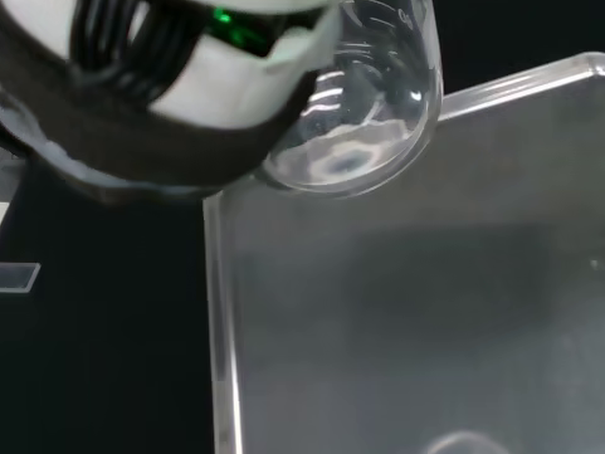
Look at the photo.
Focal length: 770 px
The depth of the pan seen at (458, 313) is 28cm.
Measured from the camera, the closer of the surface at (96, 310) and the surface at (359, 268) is the surface at (359, 268).
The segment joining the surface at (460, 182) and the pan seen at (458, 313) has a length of 6cm.
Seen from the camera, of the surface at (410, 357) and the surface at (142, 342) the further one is the surface at (142, 342).
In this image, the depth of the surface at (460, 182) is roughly 31cm.
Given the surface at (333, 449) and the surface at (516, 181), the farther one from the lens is the surface at (516, 181).
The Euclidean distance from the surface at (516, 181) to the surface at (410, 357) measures 9cm.
